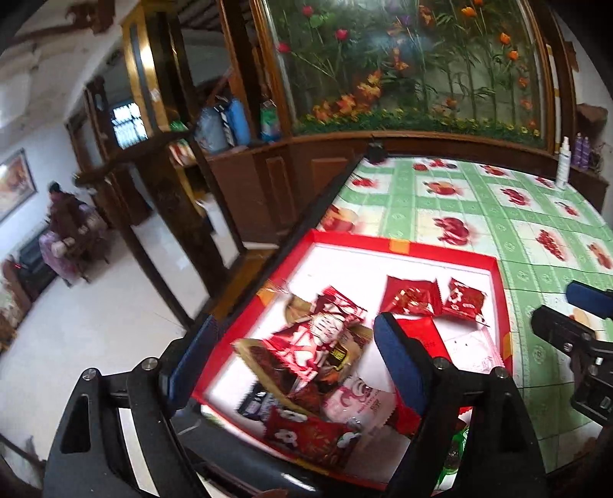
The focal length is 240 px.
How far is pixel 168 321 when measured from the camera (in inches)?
53.36

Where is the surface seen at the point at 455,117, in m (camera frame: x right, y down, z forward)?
(0.934, -0.779, 0.967)

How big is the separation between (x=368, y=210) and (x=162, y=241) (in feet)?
8.417

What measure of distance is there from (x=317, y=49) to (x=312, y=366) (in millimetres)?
1570

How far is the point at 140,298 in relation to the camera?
1596mm

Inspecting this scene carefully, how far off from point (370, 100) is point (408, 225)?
115.9cm

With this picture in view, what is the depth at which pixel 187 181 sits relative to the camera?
1867 mm

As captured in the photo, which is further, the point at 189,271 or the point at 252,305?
the point at 189,271

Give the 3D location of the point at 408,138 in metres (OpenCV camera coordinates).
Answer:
(0.642, -0.632, 1.111)

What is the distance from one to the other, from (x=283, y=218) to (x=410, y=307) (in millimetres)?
1535

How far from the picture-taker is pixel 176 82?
1498 millimetres

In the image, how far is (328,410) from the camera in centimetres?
14.4

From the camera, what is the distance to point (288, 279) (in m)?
0.288

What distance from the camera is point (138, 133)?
11.710ft

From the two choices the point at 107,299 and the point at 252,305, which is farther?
the point at 107,299

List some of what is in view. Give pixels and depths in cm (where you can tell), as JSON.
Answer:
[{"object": "pink-white packet", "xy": [356, 402], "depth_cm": 13.9}, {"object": "shallow red box", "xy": [402, 245], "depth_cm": 27.9}, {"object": "white spray bottle", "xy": [563, 165]}]

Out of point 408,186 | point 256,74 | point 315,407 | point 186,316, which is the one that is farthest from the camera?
point 256,74

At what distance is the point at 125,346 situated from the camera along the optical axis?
47.25 inches
